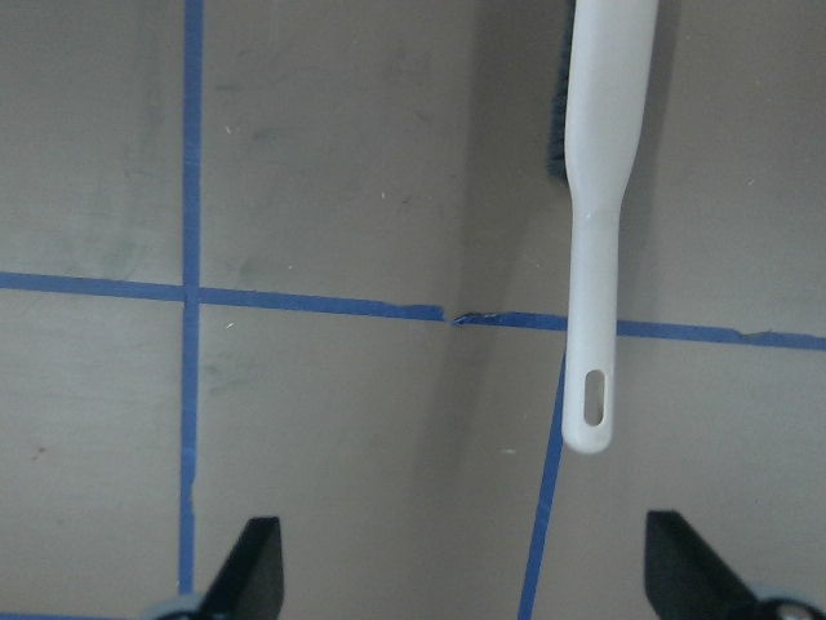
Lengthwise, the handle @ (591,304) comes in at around 0.123 metres.
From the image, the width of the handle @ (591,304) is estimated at 0.024 metres.
